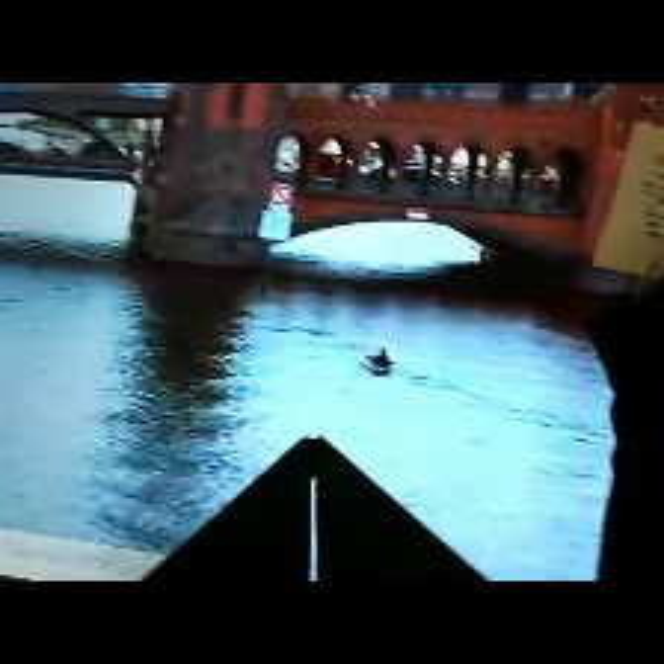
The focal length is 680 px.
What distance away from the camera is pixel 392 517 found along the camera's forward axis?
0.396ft

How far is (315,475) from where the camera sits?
14.4 centimetres

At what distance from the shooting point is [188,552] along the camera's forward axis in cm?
10.7
